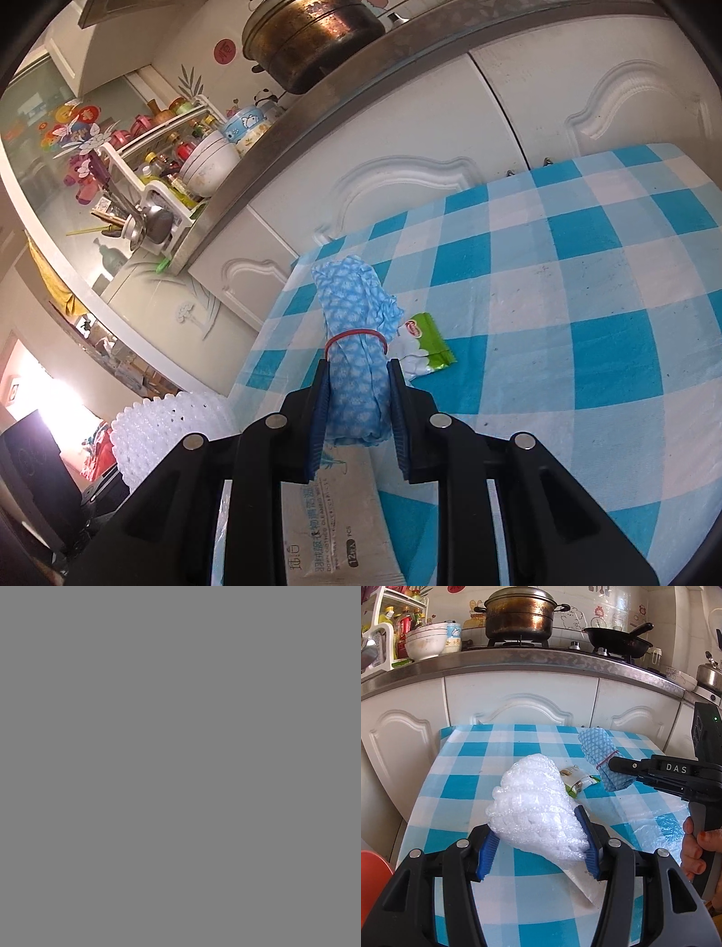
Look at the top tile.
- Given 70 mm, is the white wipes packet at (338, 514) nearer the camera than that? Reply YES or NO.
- NO.
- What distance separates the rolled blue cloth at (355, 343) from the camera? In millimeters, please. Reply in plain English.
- Along the camera's viewing axis, the rolled blue cloth at (355, 343) is 116 mm out.
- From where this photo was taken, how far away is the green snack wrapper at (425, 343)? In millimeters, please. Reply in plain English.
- The depth of the green snack wrapper at (425, 343) is 190 mm.
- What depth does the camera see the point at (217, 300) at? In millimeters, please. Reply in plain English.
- Looking through the camera, the point at (217, 300) is about 840 mm away.
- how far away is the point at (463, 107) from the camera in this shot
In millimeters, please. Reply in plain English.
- The point at (463, 107) is at a depth of 243 mm.
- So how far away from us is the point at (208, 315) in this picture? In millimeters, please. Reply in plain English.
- The estimated depth of the point at (208, 315) from the camera is 813 mm.
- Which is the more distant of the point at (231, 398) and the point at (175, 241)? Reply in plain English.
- Checking the point at (231, 398) against the point at (175, 241), the farther from the camera turns out to be the point at (175, 241).
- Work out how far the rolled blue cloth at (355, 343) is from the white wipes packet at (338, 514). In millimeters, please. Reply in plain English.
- As the crow flies, the rolled blue cloth at (355, 343) to the white wipes packet at (338, 514) is 118 mm.
